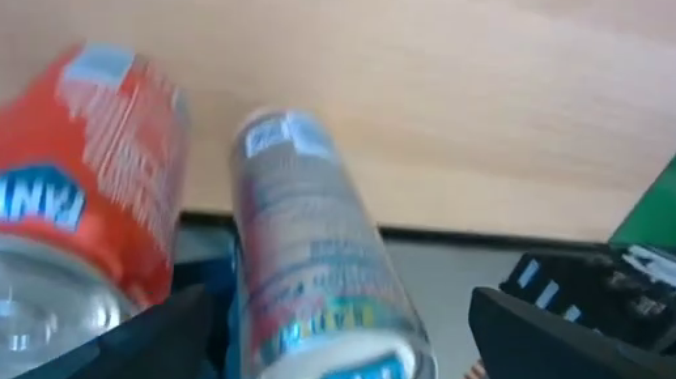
Moving a pointer leftward across the image, is the slim blue-and-silver can at (319,305) reached after the red can at (32,272)?

No.

When the slim blue-and-silver can at (319,305) and the red can at (32,272) are slid together sideways, which edge of the red can at (32,272) makes contact, left or right?

Right.

